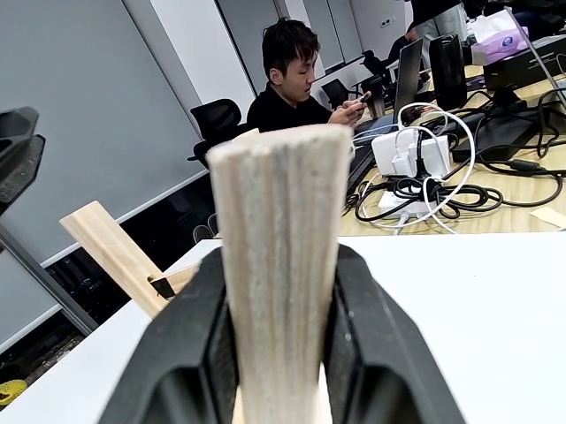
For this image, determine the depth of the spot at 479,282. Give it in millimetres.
285
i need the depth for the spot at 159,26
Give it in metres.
1.41
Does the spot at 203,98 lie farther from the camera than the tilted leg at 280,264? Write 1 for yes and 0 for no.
1
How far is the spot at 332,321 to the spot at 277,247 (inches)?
1
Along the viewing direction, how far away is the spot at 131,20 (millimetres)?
1447
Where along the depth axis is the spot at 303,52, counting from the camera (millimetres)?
985
